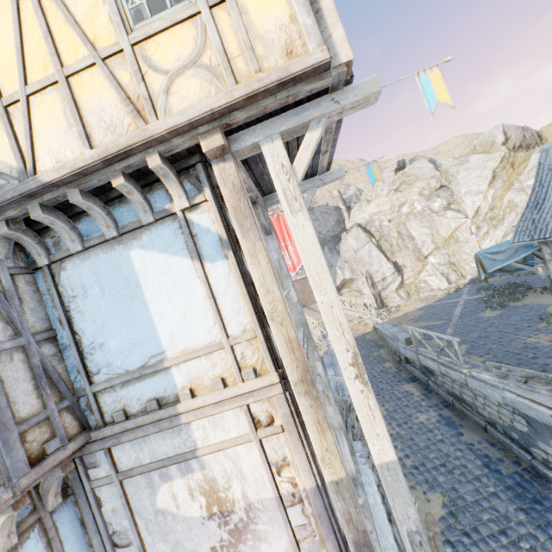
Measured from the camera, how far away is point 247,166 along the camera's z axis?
13.9 feet

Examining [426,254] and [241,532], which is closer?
[241,532]

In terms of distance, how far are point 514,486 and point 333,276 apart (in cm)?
3256

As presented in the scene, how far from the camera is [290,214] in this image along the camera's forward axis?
3.15 meters

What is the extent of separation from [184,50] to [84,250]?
263 centimetres

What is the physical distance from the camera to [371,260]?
122 ft

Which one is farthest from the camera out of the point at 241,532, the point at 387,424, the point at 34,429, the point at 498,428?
the point at 387,424

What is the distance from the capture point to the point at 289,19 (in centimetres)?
271

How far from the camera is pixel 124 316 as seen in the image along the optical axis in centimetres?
360

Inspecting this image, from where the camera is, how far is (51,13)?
117 inches

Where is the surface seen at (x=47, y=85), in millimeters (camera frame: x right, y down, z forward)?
(-2446, -2039, 2959)

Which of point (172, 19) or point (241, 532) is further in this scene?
point (241, 532)

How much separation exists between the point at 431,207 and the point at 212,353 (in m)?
35.7

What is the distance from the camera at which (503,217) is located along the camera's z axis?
26.4 meters

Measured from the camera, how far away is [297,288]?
38281 millimetres

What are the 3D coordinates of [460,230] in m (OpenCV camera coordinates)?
(19.46, -4.79, 29.17)

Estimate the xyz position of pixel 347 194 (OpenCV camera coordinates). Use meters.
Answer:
(11.34, -12.99, 44.00)

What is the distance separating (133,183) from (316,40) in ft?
8.04

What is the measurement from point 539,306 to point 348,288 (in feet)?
86.0

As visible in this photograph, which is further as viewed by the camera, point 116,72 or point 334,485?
point 334,485

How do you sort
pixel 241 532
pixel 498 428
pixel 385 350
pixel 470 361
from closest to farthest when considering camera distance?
pixel 241 532 < pixel 498 428 < pixel 470 361 < pixel 385 350

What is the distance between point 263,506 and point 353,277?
118ft

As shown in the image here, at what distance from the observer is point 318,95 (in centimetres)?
309
